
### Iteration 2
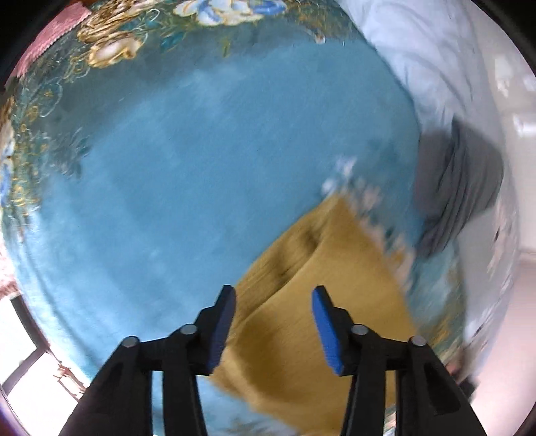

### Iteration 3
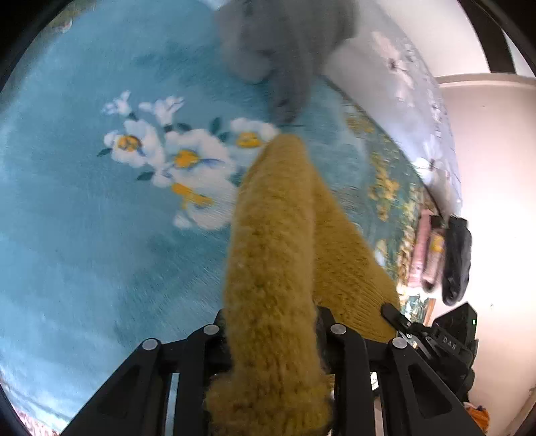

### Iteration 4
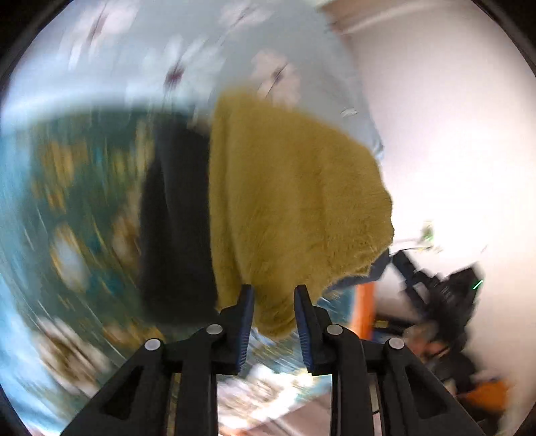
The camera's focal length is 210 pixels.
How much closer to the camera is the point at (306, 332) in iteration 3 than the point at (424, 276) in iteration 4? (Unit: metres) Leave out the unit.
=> 0.189
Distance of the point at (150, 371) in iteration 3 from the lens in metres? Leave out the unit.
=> 0.051
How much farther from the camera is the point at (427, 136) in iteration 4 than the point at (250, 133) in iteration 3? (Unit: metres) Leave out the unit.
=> 0.747
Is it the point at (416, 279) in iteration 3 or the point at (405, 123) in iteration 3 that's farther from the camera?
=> point at (416, 279) in iteration 3
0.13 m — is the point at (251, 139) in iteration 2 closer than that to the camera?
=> nope
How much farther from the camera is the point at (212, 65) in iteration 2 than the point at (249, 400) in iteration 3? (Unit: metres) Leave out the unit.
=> 0.158
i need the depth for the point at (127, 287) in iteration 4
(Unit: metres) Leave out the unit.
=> 0.263
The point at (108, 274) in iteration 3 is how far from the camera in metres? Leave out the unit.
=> 0.156
